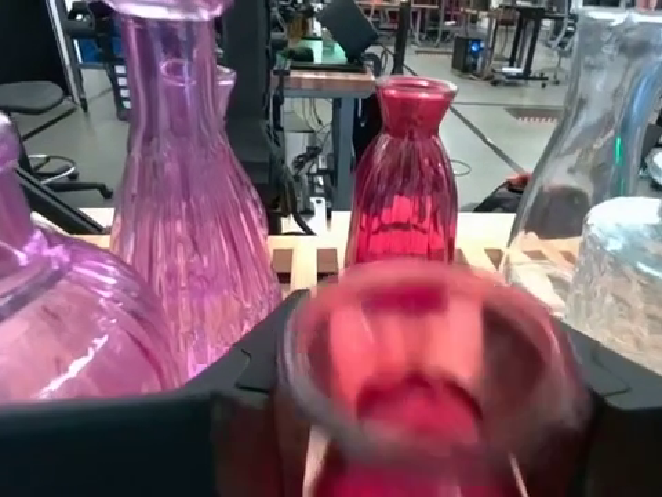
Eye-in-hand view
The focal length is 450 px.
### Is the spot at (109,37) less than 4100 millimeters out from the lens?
Yes

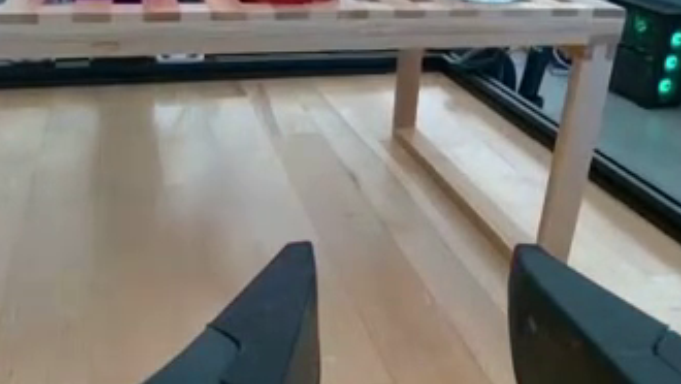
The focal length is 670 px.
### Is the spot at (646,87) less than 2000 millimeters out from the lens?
No

